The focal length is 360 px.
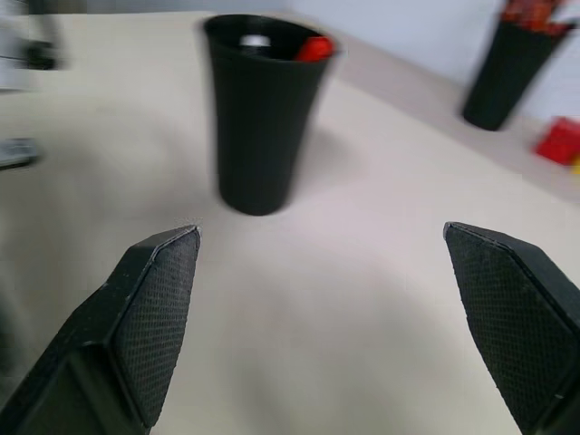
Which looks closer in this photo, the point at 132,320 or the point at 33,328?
the point at 132,320

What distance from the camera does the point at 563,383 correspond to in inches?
2.34

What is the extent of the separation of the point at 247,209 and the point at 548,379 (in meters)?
0.209

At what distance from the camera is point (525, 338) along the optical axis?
0.067m

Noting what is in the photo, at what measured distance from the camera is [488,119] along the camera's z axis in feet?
1.495

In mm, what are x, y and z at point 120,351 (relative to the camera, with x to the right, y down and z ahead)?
(-27, 22, 58)

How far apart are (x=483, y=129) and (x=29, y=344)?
0.509 metres

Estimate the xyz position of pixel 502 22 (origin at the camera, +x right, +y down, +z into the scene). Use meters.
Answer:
(0.241, -0.218, 0.394)

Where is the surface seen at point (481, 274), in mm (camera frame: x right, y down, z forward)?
(45, 13, 83)

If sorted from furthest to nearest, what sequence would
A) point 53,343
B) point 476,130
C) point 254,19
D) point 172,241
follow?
point 476,130
point 254,19
point 172,241
point 53,343

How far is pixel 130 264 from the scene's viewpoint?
0.231 ft

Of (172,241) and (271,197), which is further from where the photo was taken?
(271,197)

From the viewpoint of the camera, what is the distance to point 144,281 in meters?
0.067

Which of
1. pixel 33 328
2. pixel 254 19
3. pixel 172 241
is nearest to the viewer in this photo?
pixel 172 241

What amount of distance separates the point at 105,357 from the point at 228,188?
7.77 inches

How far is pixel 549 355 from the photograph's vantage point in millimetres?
61

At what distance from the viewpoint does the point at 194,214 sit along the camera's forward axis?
9.91 inches

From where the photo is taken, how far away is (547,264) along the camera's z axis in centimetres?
6.9

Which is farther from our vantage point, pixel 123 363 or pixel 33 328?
pixel 33 328

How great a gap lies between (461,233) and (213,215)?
189 mm

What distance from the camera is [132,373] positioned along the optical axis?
6.2 cm
